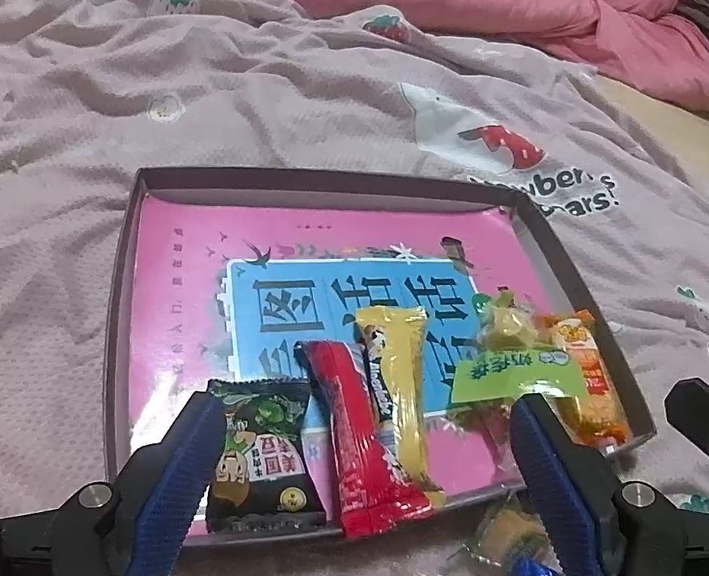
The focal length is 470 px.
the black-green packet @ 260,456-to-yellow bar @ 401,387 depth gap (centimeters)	3.6
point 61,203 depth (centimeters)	26.8
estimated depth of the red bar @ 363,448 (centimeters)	18.9
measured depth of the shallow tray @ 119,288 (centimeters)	22.6
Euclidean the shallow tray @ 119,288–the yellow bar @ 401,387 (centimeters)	15.5
